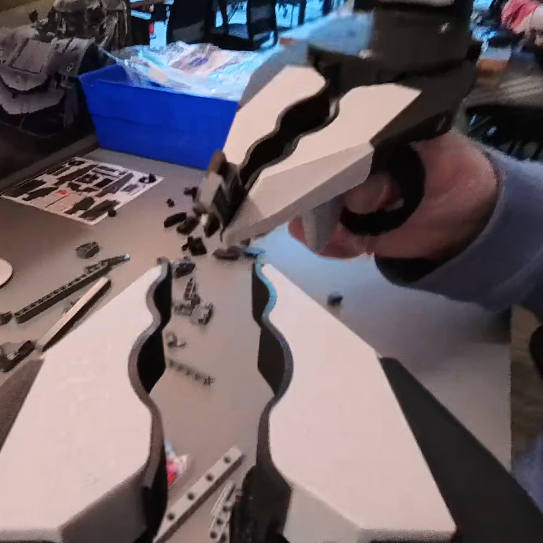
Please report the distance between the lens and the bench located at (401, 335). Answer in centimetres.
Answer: 39 centimetres
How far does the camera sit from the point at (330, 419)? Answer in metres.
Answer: 0.08 metres
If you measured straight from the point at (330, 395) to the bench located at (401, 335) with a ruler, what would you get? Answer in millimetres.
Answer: 326 millimetres
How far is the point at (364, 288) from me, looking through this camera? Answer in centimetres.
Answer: 44 centimetres
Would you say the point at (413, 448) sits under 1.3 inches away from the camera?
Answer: no
